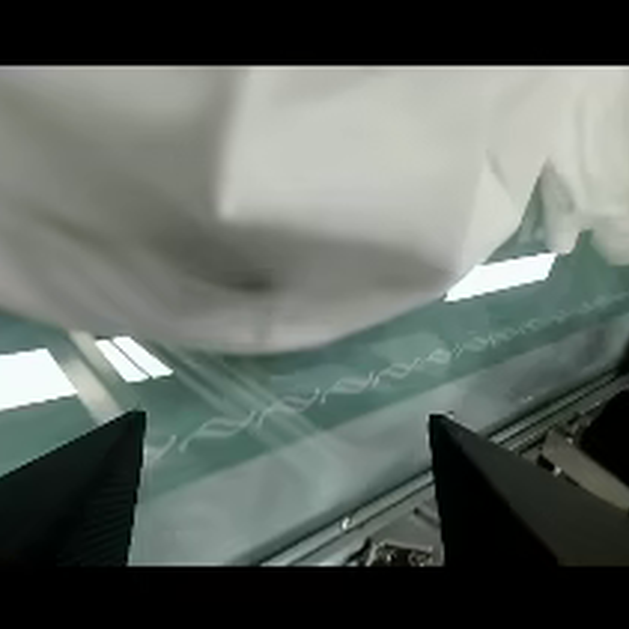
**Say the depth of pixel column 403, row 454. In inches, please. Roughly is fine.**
approximately 14 in

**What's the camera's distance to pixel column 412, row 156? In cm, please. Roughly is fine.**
approximately 26 cm

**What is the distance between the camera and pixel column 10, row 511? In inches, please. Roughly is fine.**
approximately 3 in

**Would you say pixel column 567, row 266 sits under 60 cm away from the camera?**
yes

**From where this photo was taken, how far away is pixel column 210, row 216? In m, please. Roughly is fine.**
approximately 0.20 m

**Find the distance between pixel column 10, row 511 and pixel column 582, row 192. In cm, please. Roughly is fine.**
approximately 37 cm

